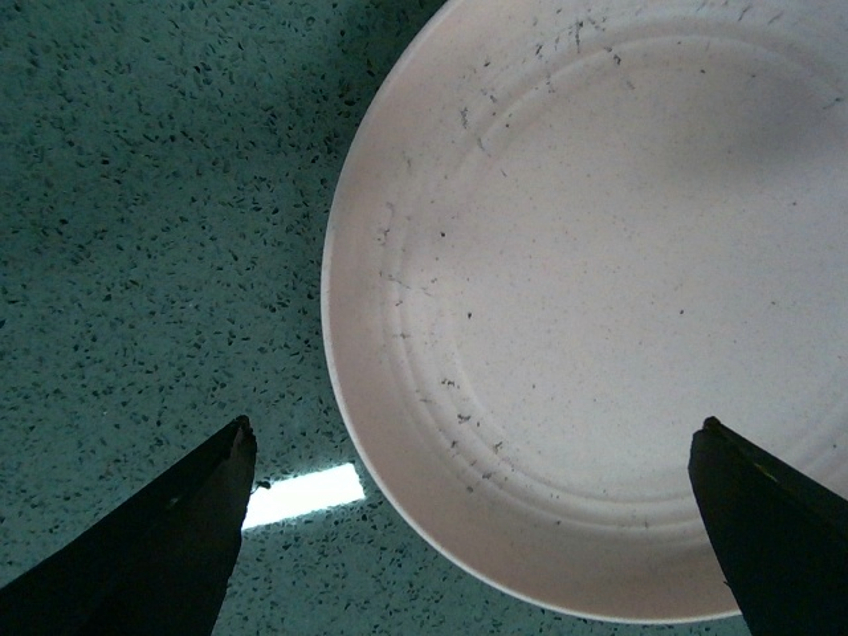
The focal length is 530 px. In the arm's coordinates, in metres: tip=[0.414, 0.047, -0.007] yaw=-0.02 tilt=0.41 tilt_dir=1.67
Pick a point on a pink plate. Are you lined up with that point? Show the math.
Pink plate: at (610, 305)
Spot straight below the gripper: (458, 360)
Error right in the picture ≈ 0.051 m
Error up in the picture ≈ 0.020 m
Picture right, in the arm's axes = (cos(yaw), sin(yaw)) = (cos(-0.02), sin(-0.02)) = (1.000, -0.020)
Picture up, in the arm's axes = (-sin(yaw), cos(yaw)) = (0.020, 1.000)
Move = error right × picture right + error up × picture up = 0.051 × (1.000, -0.020) + 0.020 × (0.020, 1.000) = (0.051, 0.019) m
Goal = tip + move = (0.414, 0.047) + (0.051, 0.019) = (0.465, 0.066) m
Length of the move = √(0.051² + 0.019²) = 0.054 m
Lined up (within 0.02 m)? 0.054 ≥ 0.02, so no
